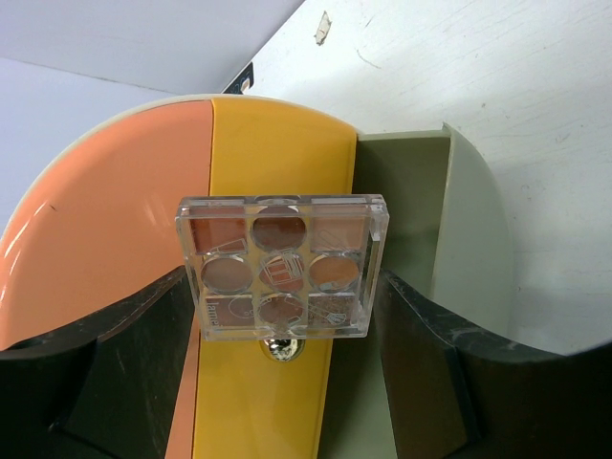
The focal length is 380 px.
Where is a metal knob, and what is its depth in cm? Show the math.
Pixel: (279, 349)
Opposite edges: (262, 349), (301, 351)
Size in the image = √((301 − 262)² + (351 − 349)²) = 39 px
Actual size ≈ 1.9 cm
Distance = focal length × actual size / size in the image = 380 × 1.9 / 39 = 18.5 cm
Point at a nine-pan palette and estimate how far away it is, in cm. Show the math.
Pixel: (283, 267)
Opposite edges: (187, 269), (379, 264)
Size in the image = √((379 − 187)² + (269 − 264)²) = 192 px
Actual size ≈ 6.5 cm
Distance = focal length × actual size / size in the image = 380 × 6.5 / 192 = 12.9 cm
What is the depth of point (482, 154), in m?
0.241
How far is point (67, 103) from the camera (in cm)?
50.9
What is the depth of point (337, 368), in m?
0.238
